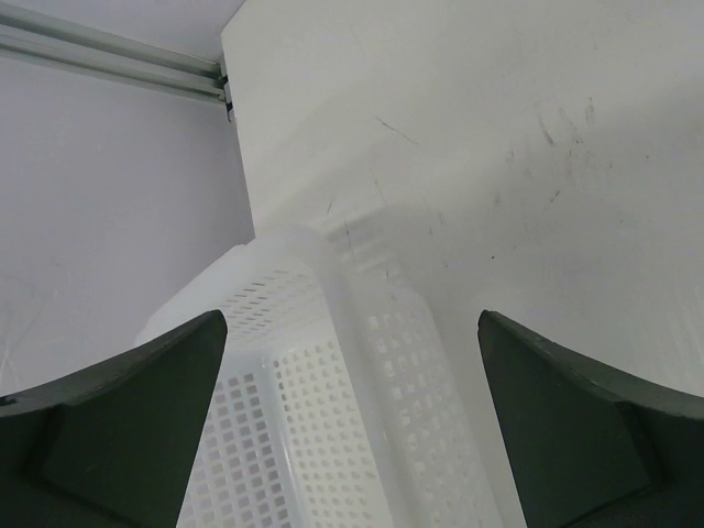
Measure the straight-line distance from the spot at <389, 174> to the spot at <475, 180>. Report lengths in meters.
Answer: Approximately 0.062 m.
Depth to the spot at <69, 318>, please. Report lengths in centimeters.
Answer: Approximately 35.0 cm.
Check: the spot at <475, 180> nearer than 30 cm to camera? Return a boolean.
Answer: True
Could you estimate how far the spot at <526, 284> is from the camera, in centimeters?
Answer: Approximately 21.9 cm.
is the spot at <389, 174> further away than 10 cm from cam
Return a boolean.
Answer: True
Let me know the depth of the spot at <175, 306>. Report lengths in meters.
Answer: Approximately 0.272 m.
